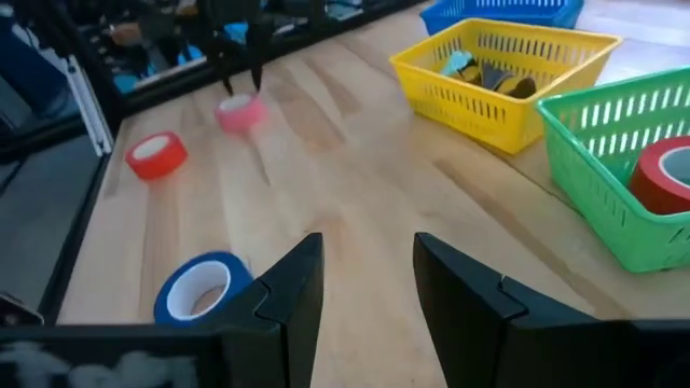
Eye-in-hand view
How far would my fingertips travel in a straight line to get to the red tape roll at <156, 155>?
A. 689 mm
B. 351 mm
B. 351 mm

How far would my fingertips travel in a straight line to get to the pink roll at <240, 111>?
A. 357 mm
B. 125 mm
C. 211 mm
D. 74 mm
A. 357 mm

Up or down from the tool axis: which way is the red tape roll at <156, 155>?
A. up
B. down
B. down

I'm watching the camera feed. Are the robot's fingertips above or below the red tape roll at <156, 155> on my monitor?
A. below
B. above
A. below

